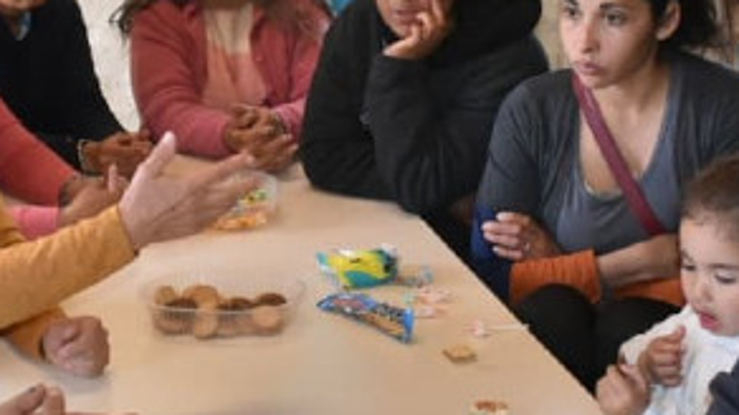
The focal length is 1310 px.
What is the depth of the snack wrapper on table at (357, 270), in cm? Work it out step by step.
Endpoints: (319, 268), (399, 266)
True size ≈ 12.8 cm
Size in the image = √((399 - 319)² + (268 - 266)²) = 80 px
Depth = focal length × true size / size in the image = 1310 × 12.8 / 80 = 209.6 cm
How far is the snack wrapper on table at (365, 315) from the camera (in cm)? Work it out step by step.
Endpoints: (319, 299), (414, 337)
True size ≈ 15.1 cm
Size in the image = √((414 - 319)² + (337 - 299)²) = 102 px
Depth = focal length × true size / size in the image = 1310 × 15.1 / 102 = 193.9 cm
